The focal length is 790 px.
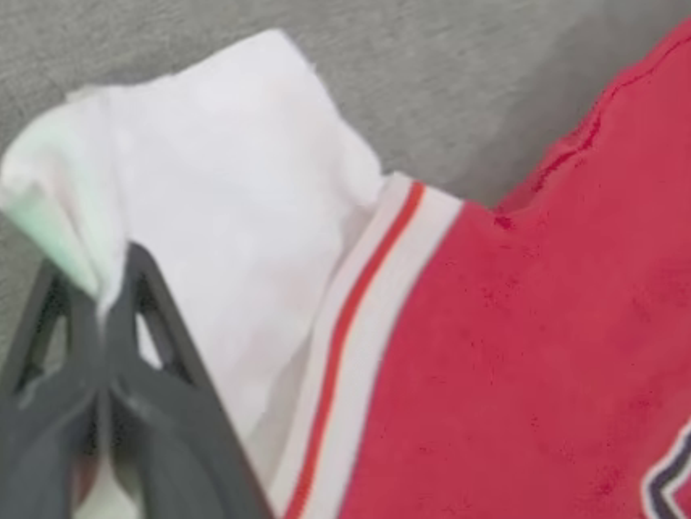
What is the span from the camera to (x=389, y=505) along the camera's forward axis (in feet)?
0.61

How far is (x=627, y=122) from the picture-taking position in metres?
0.26

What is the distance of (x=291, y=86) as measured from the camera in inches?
7.75

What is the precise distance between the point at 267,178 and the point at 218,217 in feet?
0.06

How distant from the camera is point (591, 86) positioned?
29.2 cm

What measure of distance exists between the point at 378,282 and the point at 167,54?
8.3 centimetres

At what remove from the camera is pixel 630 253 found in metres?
0.25

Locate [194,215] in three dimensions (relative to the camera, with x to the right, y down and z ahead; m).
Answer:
(-0.031, -0.009, 0.169)

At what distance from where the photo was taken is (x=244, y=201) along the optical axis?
18.0 centimetres

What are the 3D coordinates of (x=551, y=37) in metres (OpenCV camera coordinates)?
(0.068, -0.076, 0.290)

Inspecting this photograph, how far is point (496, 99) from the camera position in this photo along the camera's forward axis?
10.54 inches

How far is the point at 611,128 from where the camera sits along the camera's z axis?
25.9cm

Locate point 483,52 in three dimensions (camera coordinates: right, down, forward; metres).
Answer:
(0.044, -0.068, 0.272)

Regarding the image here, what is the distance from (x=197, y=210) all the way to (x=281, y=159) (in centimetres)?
2.9

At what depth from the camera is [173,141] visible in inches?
6.68
